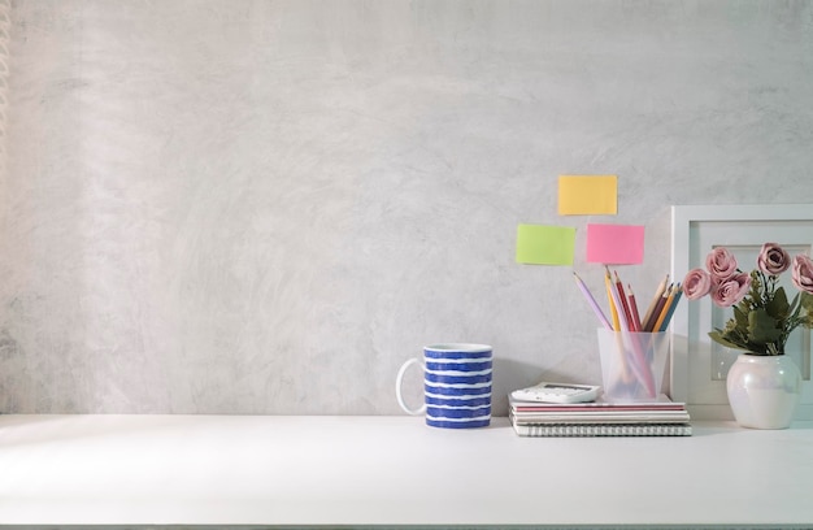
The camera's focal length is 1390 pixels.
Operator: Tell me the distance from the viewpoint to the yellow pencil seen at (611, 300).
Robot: 172 cm
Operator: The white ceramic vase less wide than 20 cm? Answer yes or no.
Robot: yes
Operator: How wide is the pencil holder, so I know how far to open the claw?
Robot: 8 cm
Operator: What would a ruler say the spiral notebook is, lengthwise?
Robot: 21 cm
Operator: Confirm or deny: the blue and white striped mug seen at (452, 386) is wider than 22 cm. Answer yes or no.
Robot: no
